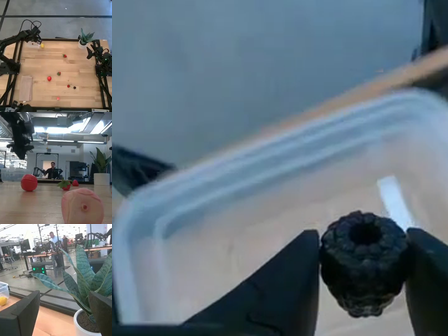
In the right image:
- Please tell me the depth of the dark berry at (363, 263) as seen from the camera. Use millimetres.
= 90
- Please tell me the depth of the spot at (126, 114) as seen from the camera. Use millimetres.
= 1335
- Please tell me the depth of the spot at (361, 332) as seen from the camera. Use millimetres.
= 241
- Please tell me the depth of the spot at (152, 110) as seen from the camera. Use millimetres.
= 1311
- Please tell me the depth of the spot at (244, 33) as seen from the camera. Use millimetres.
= 1275
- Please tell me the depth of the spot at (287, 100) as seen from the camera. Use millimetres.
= 1180
